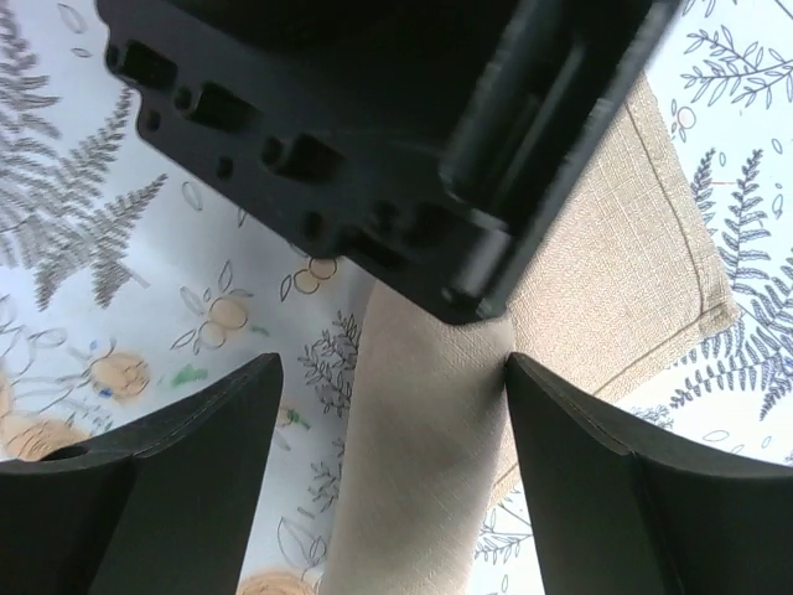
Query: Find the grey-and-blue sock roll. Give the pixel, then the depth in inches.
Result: The camera can't see the grey-and-blue sock roll from here.
